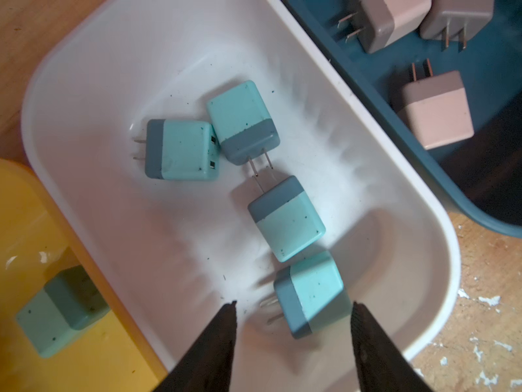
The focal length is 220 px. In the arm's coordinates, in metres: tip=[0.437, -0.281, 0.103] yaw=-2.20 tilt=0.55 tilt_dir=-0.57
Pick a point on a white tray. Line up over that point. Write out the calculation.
White tray: at (110, 51)
Spot straight below the gripper: (294, 274)
Offset right in the picture ≈ -0.116 m
Offset up in the picture ≈ 0.138 m
Picture right, in the arm's axes = (cos(yaw), sin(yaw)) = (cos(-2.20), sin(-2.20)) = (-0.589, -0.808)
Picture up, in the arm's axes = (-sin(yaw), cos(yaw)) = (0.808, -0.589)
Move = offset right × picture right + offset up × picture up = -0.116 × (-0.589, -0.808) + 0.138 × (0.808, -0.589) = (0.180, 0.012) m
Goal = tip + move = (0.437, -0.281) + (0.180, 0.012) = (0.617, -0.269) m
Length of the move = √(0.180² + 0.012²) = 0.180 m
Lined up before the move (within 0.02 m)? 0.180 ≥ 0.02, so no
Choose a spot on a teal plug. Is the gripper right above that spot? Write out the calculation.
Teal plug: at (313, 291)
Spot straight below the gripper: (294, 274)
Offset right in the picture ≈ 0.013 m
Offset up in the picture ≈ -0.011 m
Picture right, in the arm's axes = (cos(yaw), sin(yaw)) = (cos(-2.20), sin(-2.20)) = (-0.589, -0.808)
Picture up, in the arm's axes = (-sin(yaw), cos(yaw)) = (0.808, -0.589)
Move = offset right × picture right + offset up × picture up = 0.013 × (-0.589, -0.808) + (-0.011) × (0.808, -0.589) = (-0.017, -0.004) m
Goal = tip + move = (0.437, -0.281) + (-0.017, -0.004) = (0.420, -0.285) m
Length of the move = √((-0.017)² + (-0.004)²) = 0.017 m
Lined up (within 0.02 m)? 0.017 < 0.02, so yes
